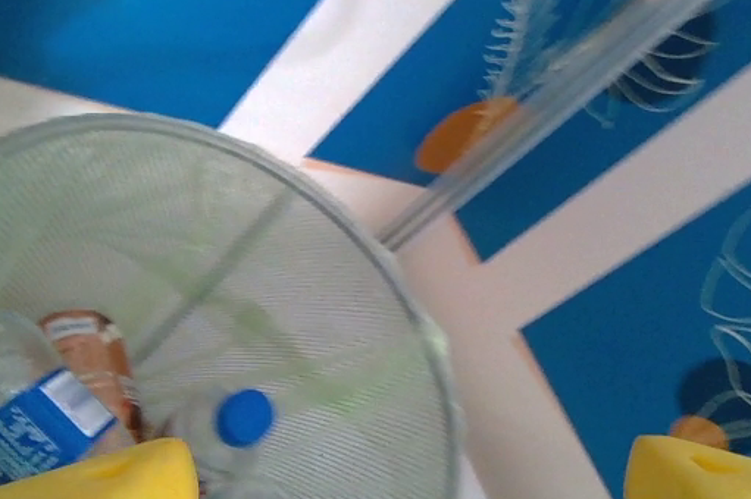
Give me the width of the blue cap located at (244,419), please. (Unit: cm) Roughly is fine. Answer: roughly 3 cm
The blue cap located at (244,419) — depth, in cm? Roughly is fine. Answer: Close to 32 cm.
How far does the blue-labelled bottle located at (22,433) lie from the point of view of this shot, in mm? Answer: Estimated at 269 mm.
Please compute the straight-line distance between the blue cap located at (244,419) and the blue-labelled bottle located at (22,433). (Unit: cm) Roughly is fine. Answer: It's about 10 cm.
